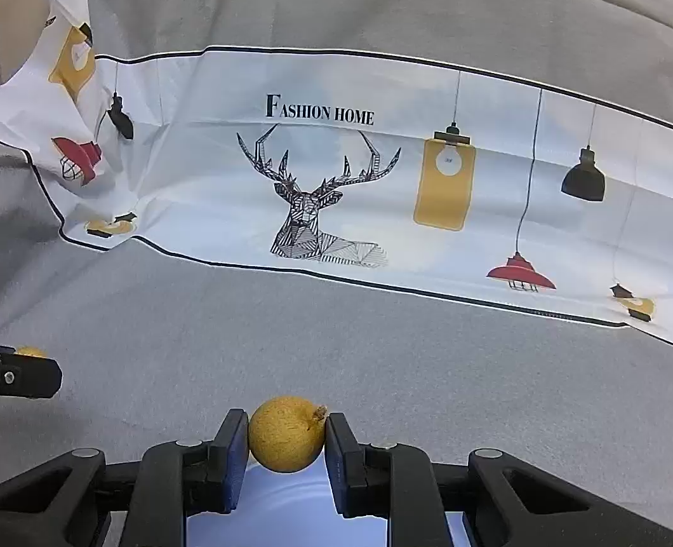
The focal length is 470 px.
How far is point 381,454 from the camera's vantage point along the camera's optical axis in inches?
3.88

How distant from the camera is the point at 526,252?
0.530 meters

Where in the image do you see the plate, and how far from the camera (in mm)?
[285, 505], 255 mm

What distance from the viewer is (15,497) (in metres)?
0.063

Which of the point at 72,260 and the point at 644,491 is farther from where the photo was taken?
the point at 72,260

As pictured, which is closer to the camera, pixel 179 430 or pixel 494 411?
pixel 179 430

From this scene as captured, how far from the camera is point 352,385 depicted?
1.203 feet

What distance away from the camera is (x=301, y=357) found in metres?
0.386

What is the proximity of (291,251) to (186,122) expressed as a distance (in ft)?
0.714

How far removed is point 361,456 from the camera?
0.101 meters

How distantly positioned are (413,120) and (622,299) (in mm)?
314

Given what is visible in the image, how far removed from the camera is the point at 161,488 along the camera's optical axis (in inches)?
2.85

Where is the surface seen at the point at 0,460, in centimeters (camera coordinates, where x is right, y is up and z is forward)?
(-24.2, -13.3, 26.1)

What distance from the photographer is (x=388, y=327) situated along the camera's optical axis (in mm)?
423

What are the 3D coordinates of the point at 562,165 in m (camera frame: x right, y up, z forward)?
(0.267, 0.130, 0.505)

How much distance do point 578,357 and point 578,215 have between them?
0.194m

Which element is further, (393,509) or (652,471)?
(652,471)

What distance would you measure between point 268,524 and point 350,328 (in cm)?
20.1
